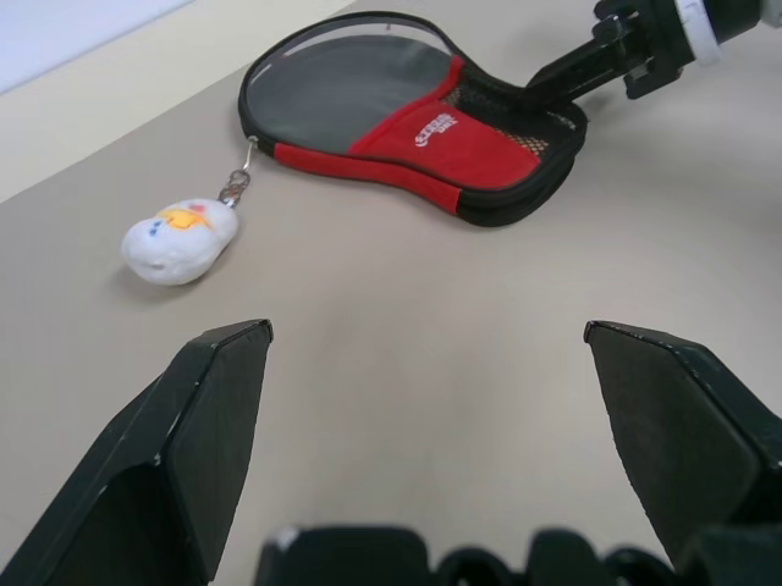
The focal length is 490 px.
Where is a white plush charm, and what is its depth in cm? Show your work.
Location: (169, 249)
Edge pixels: (131, 268), (236, 215)
Size in pixels = sqrt((236 - 131)^2 + (268 - 215)^2) = 118 px
Real size: about 6.8 cm
Distance from the camera = focal length * real size / size in pixels = 490 * 6.8 / 118 = 28.2 cm
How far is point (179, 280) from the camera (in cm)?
28.0
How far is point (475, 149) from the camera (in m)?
0.305
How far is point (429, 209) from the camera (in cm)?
30.6
